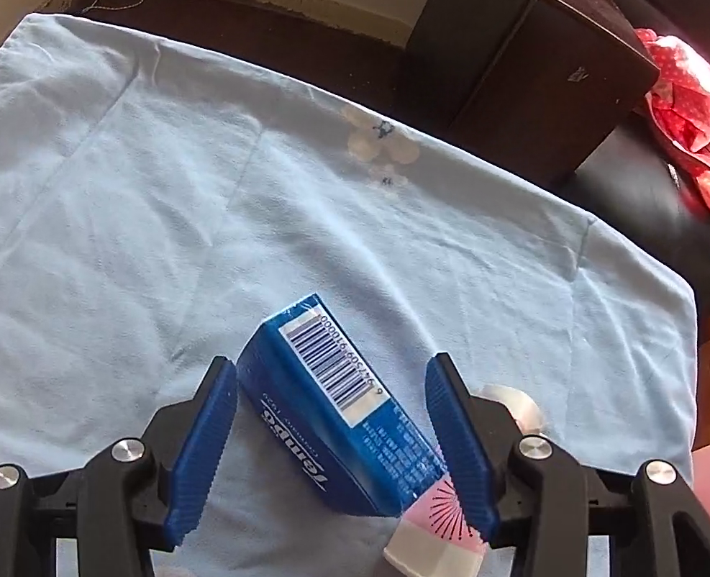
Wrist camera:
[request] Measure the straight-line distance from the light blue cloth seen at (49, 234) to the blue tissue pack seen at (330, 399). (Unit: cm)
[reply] About 15.1 cm, straight-line.
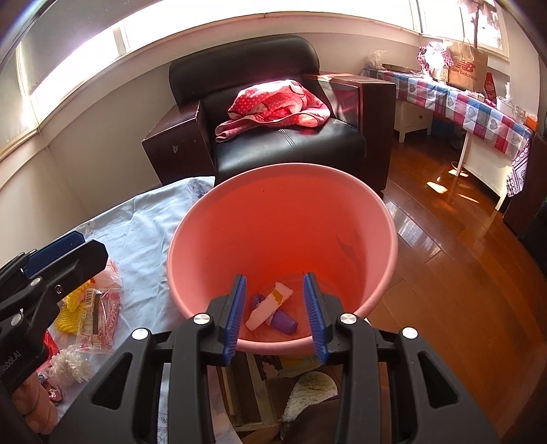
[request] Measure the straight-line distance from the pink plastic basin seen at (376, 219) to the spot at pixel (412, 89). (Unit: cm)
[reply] About 134.8 cm, straight-line.
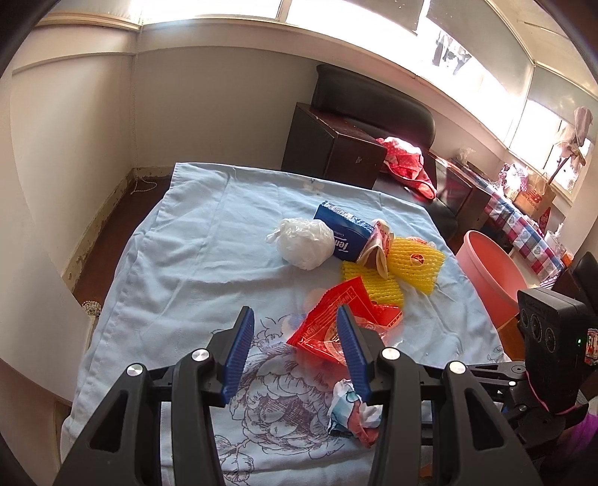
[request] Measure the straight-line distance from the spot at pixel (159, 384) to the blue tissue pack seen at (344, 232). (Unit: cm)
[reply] About 24.8 cm, straight-line.
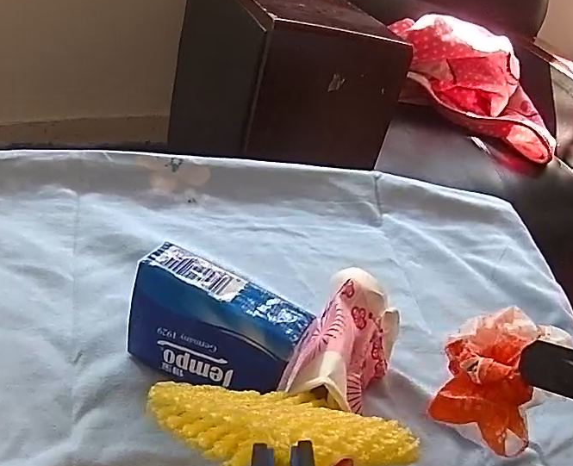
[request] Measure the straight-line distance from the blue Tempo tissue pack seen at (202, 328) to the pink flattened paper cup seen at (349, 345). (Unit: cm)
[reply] About 6.2 cm, straight-line.
